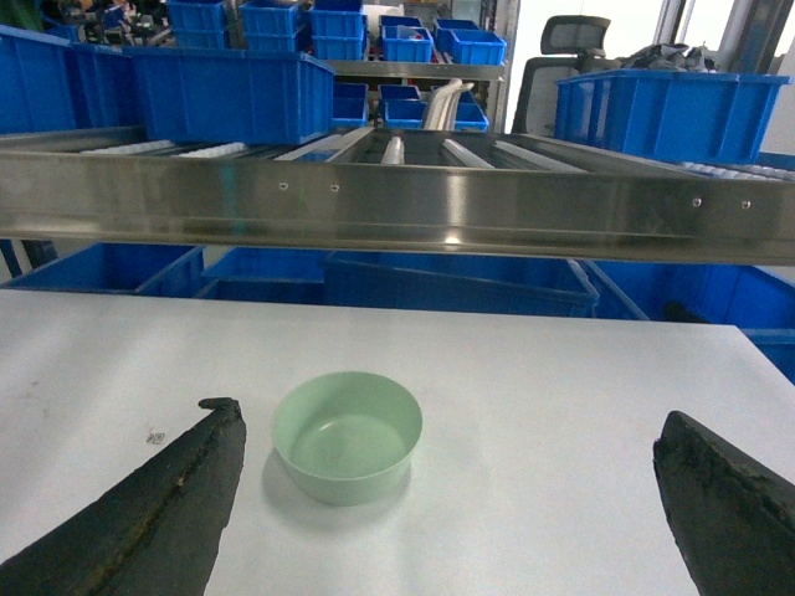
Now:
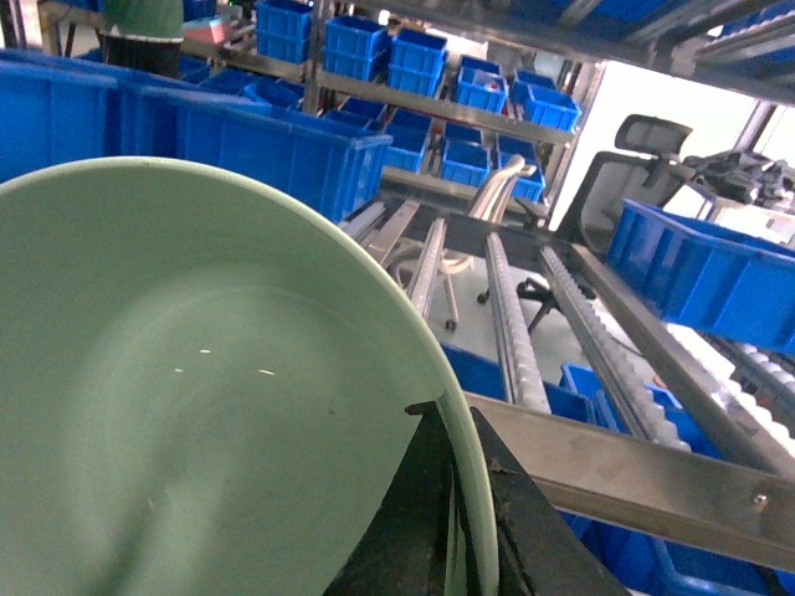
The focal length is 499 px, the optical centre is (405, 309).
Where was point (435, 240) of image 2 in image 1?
[395, 147]
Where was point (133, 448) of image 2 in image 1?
out of view
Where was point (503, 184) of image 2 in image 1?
[448, 102]
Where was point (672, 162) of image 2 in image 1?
[597, 56]
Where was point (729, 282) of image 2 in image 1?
[659, 108]
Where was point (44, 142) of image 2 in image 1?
[20, 97]
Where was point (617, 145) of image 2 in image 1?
[544, 52]
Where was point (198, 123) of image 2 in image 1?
[155, 69]
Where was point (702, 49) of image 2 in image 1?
out of view
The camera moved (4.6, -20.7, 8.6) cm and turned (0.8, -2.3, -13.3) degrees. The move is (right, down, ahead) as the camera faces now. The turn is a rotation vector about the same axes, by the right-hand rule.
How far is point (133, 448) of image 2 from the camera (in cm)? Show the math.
Same point in image 1: out of view, so can't triangulate
Depth ≈ 11.8 cm
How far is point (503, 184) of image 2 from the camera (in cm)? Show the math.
Same point in image 1: (448, 102)
Lens distortion: small
Without the rotation = (448, 102) rotated by (-0.8, 2.3, 13.3) degrees = (514, 127)
Parallax in y = 127 - 184 = -57 px
Pixels from centre = 127 - 309 = -182 px
Depth = (focal length * move down - pixels from centre * move ahead) / parallax = (499 * (-20.7) - (-182) * 8.6) / (-57) = (-10329.3 - (-1565.2)) / (-57) = -8764.1 / (-57) = 153.8 cm
